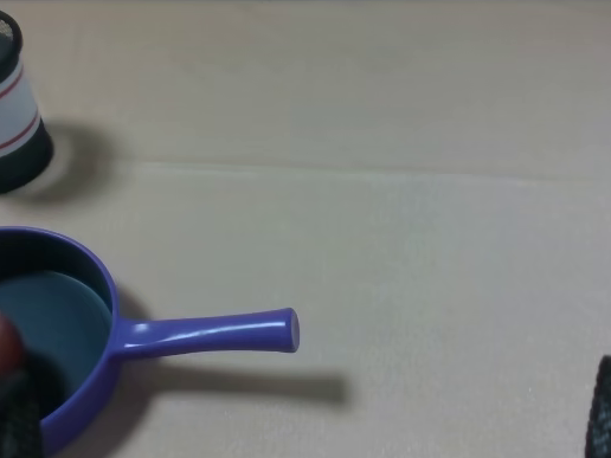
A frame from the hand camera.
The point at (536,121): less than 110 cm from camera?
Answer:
Yep.
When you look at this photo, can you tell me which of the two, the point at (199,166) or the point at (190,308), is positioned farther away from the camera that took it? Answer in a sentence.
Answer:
Out of the point at (199,166) and the point at (190,308), the one further from the camera is the point at (199,166).
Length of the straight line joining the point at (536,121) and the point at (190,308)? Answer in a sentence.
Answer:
The point at (536,121) and the point at (190,308) are 31.3 cm apart.
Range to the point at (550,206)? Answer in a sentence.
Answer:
The photo places the point at (550,206) at a depth of 51.3 cm.
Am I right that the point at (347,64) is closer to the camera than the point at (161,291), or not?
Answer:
Nope.
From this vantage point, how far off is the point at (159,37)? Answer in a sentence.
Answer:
The distance from the camera to the point at (159,37) is 62.3 cm.
